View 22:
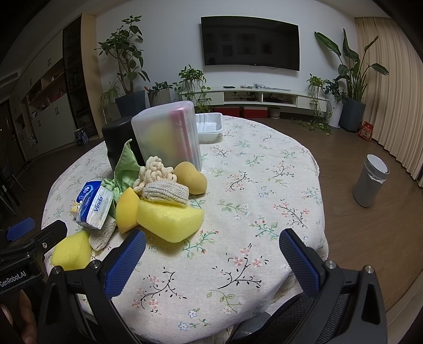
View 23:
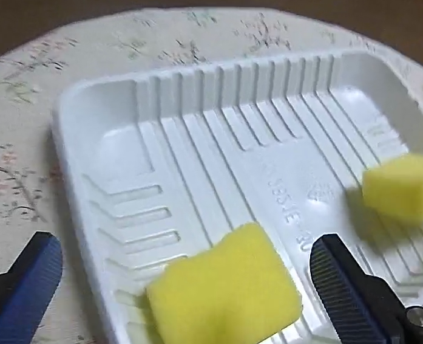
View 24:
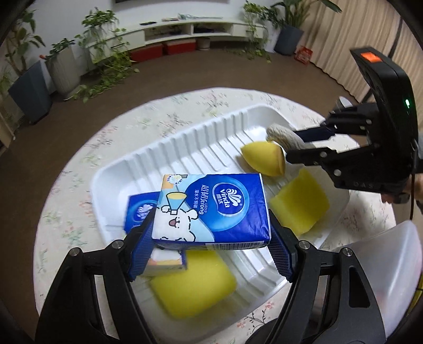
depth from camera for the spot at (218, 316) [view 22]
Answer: Around 11.5 cm
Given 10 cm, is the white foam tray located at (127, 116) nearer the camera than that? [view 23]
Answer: No
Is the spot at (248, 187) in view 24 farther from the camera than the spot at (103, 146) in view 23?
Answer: No
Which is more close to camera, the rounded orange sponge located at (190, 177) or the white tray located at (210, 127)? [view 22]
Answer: The rounded orange sponge
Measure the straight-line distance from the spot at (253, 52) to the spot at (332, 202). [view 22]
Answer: Around 198.9 cm
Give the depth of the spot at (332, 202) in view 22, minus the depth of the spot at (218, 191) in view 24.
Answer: 69.2 cm
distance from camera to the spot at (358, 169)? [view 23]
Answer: Around 26.1 cm
